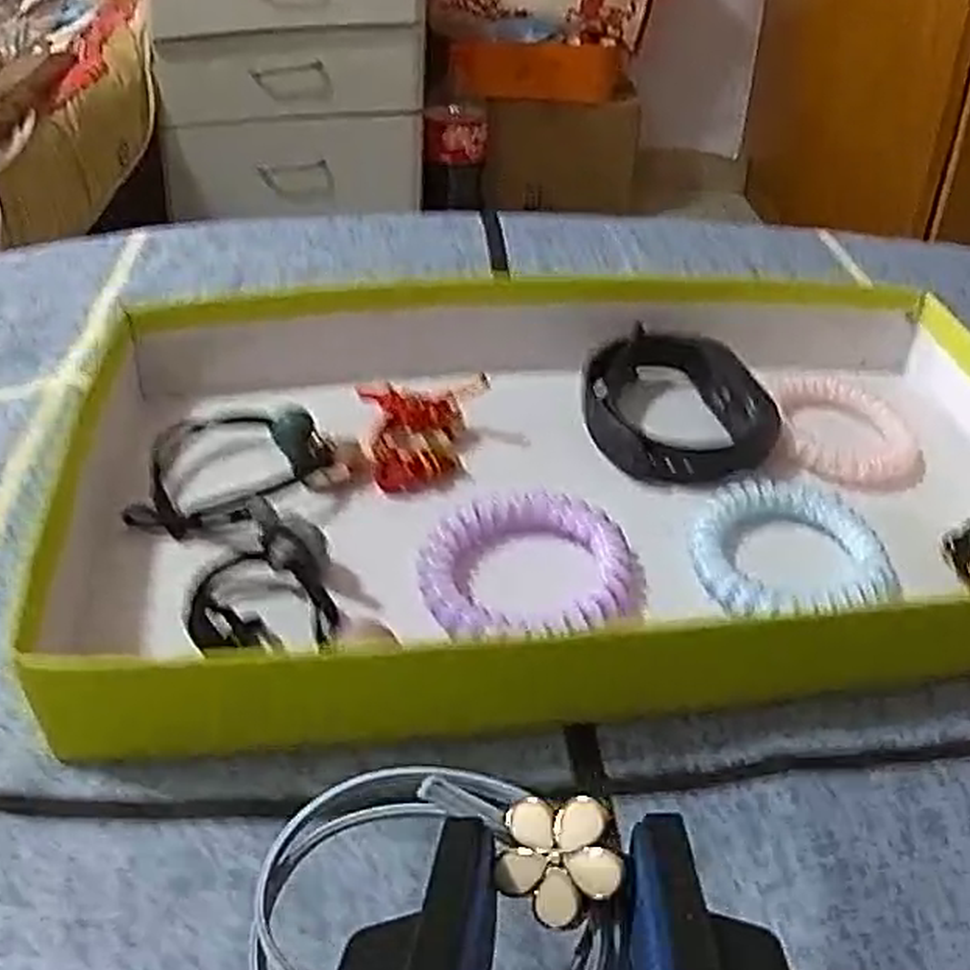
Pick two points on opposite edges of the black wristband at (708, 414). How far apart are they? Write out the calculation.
Physical span ≈ 5.9 cm
Edges: (582, 396), (781, 425)
Apparent span = √((781 − 582)² + (425 − 396)²) = 201 px
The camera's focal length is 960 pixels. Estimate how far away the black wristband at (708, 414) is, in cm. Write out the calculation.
Depth = focal length × physical span / apparent span = 960 × 5.9 / 201 = 28.2 cm
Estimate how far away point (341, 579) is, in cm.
23.4
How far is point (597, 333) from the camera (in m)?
0.305
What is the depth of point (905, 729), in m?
0.215
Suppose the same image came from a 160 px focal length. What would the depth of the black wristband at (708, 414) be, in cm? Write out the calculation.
Depth = focal length × physical span / apparent span = 160 × 5.9 / 201 = 4.7 cm
